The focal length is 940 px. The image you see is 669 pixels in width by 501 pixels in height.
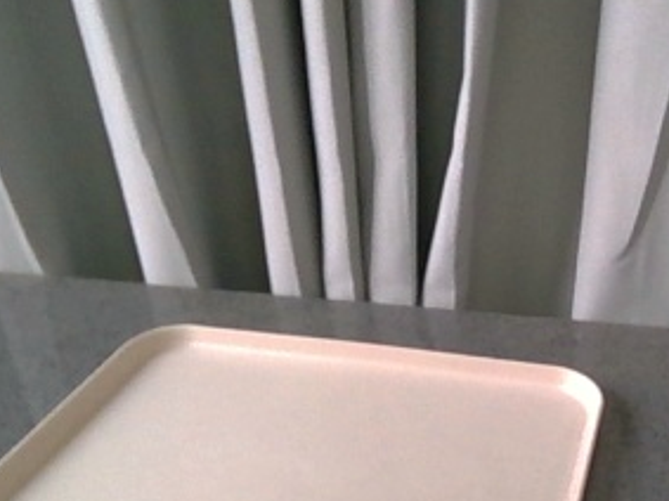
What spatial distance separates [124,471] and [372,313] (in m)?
0.21

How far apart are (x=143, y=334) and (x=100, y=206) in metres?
0.15

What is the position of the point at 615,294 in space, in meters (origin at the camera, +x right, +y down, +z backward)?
(0.184, 0.027, -0.600)

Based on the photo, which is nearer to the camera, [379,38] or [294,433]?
[294,433]

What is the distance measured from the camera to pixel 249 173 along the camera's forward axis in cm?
68.7

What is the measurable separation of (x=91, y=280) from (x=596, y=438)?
413 mm

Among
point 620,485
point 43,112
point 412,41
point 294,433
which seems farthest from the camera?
point 43,112

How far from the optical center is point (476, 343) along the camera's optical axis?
60.8cm

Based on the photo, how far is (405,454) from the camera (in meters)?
0.51

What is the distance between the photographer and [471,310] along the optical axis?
65.2 centimetres

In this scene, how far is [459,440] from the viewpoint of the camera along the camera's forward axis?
1.677 feet

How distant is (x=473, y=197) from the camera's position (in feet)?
2.00

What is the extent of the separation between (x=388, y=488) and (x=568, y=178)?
24.5 cm

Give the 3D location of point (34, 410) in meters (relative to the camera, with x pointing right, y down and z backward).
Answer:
(-0.176, 0.096, -0.588)

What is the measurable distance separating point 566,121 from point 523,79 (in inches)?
1.57

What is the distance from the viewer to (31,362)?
63.9 centimetres

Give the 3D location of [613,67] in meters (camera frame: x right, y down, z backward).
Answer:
(0.158, -0.105, -0.533)

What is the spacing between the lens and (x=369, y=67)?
58.8cm

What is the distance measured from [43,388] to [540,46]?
366 mm

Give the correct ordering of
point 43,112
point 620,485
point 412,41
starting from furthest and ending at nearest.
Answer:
point 43,112
point 412,41
point 620,485

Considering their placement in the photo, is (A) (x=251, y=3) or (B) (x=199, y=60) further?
(B) (x=199, y=60)

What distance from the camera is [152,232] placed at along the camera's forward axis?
2.328ft
